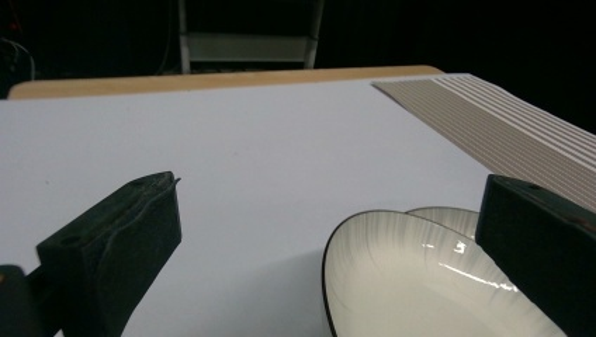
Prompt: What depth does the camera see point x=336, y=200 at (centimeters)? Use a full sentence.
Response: The depth of point x=336, y=200 is 28.8 cm.

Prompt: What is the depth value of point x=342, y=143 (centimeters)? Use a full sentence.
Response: From the viewpoint of this photo, point x=342, y=143 is 36.7 cm away.

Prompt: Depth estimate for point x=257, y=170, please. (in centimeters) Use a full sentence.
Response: The distance from the camera to point x=257, y=170 is 30.5 cm.

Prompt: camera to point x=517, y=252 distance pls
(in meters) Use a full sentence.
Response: In this image, the depth of point x=517, y=252 is roughly 0.077 m.

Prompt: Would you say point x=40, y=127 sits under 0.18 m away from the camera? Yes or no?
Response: no

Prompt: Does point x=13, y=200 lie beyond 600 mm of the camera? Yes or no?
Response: no

